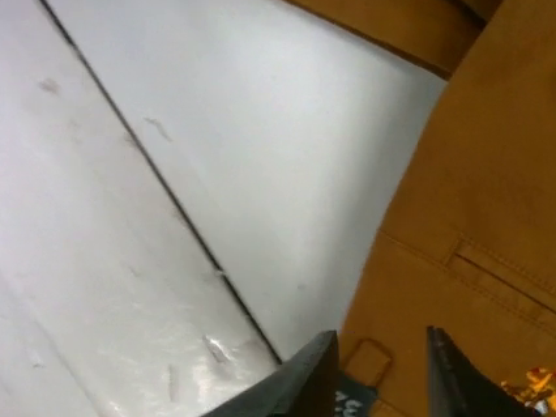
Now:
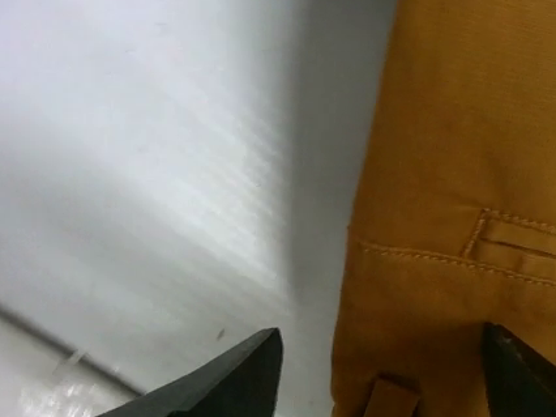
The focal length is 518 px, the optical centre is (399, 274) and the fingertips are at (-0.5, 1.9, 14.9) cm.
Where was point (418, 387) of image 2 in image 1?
[390, 352]
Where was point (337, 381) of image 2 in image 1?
[343, 331]
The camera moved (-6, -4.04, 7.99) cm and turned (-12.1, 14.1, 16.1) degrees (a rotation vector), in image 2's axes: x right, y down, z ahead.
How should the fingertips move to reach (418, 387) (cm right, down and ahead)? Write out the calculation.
Match in image 1: (390, 352)
Lens distortion: small
Without the rotation = (390, 352) rotated by (12.1, -14.1, -16.1) degrees = (269, 261)
Shift in x = 269 - 418 = -149 px
Pixels from centre = 269 - 399 = -130 px
Depth = (focal length × move right - pixels from centre × move ahead) / shift = (518 × (-6) - (-130) × 7.99) / (-149) = (-3108 - (-1038.7)) / (-149) = -2069.3 / (-149) = 13.9 cm
Right of the camera = (x - centre x) × depth / focal length = (418 - 399) × 13.9 / 518 = 0.5 cm
Down from the camera = (y - centre y) × depth / focal length = (387 - 274) × 13.9 / 518 = 3.0 cm
Offset = (right, down, depth) - fingertips = (0.5, 3.0, 13.9) - (-0.5, 1.9, 14.9) = (1.0, 1.1, -1.0) cm
Between the fingers? yes
